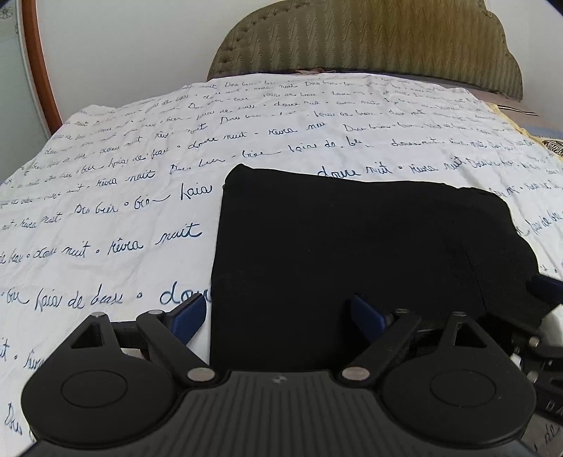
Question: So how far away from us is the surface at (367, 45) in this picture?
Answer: Around 89.0 cm.

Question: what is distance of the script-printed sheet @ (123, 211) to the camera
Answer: 26.1 cm from the camera.

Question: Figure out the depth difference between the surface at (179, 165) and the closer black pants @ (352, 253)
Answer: By about 13.4 cm.

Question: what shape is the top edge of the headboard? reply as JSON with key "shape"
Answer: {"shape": "arched"}

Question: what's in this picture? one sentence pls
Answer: A folded black garment, likely pants, lies on a bed with a white sheet printed with handwriting-style words, with black gripper parts in the foreground.

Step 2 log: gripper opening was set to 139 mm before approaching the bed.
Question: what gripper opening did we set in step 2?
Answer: 139 mm

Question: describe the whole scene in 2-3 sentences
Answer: A bed is covered with a white sheet printed all over with script lettering, and a dark folded garment lies on it. A beige padded headboard stands against a pale wall at the back. Black gripper parts show along the bottom and right edge of the view.

